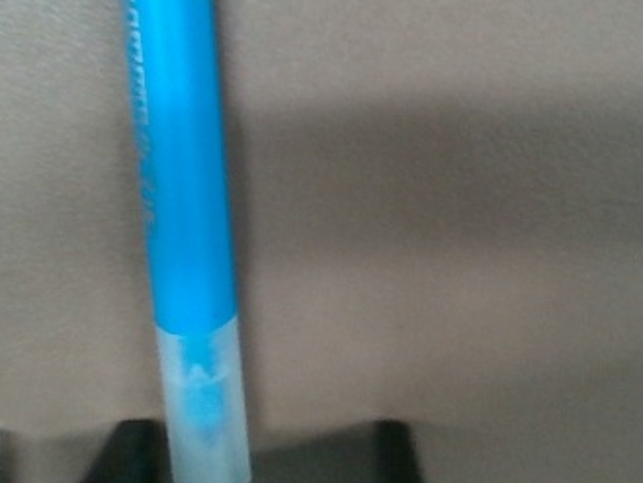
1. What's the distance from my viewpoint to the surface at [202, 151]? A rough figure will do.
about 0.13m
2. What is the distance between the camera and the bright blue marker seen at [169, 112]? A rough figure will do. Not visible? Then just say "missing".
about 0.13m
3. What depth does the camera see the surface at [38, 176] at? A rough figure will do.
about 0.14m
